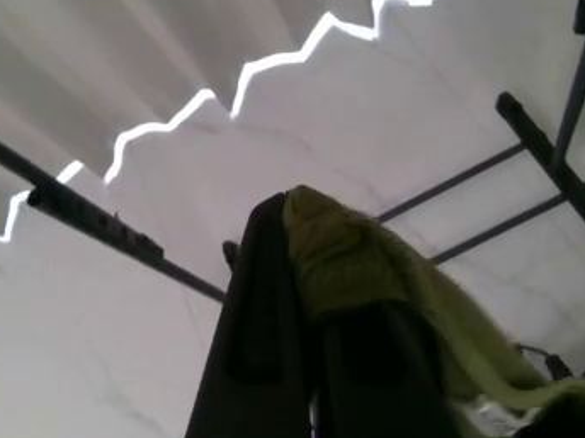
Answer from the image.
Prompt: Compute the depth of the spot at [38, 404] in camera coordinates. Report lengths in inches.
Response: About 53.5 inches.

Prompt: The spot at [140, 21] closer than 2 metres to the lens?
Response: yes

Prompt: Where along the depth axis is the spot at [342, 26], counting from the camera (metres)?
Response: It's 1.491 metres away.

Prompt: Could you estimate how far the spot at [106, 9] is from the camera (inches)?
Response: Close to 45.9 inches.

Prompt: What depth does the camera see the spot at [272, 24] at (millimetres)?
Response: Approximately 1389 millimetres.

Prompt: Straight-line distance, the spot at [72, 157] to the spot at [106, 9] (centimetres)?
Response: My estimate is 43.3 centimetres.

